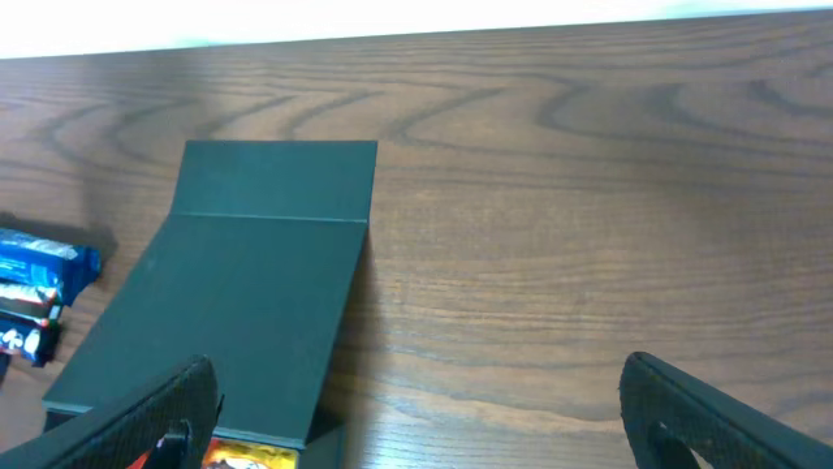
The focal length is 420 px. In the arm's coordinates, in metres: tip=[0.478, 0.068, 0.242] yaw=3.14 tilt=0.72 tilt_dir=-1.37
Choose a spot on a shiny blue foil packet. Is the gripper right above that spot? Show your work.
Shiny blue foil packet: pixel (42, 262)
Spot straight below the gripper: (469, 361)
Gap right in the picture: about -0.368 m
Gap up in the picture: about 0.080 m
Picture right, in the arm's axes = (cos(yaw), sin(yaw)) = (cos(3.14), sin(3.14)) = (-1.000, 0.002)
Picture up, in the arm's axes = (-sin(yaw), cos(yaw)) = (-0.002, -1.000)
Move = gap right * picture right + gap up * picture up = -0.368 * (-1.000, 0.002) + 0.080 * (-0.002, -1.000) = (0.368, -0.081) m
Goal = tip + move = (0.478, 0.068) + (0.368, -0.081) = (0.846, -0.013) m
Length of the move = sqrt(0.368^2 + (-0.081)^2) = 0.377 m
Lined up (within 0.02 m)? 0.377 >= 0.02, so no
